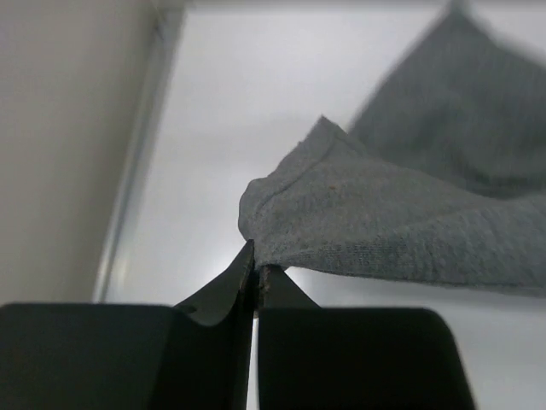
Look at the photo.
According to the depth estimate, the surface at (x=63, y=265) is 14.8 in from the camera.
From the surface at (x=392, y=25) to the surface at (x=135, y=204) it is 15.6 in.
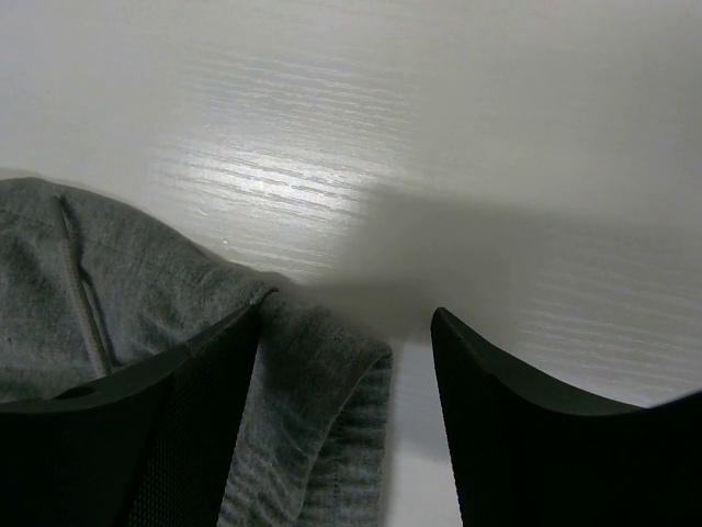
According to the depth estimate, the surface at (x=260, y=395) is 6.1 in from the camera.
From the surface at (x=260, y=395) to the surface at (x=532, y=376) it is 4.0 in.
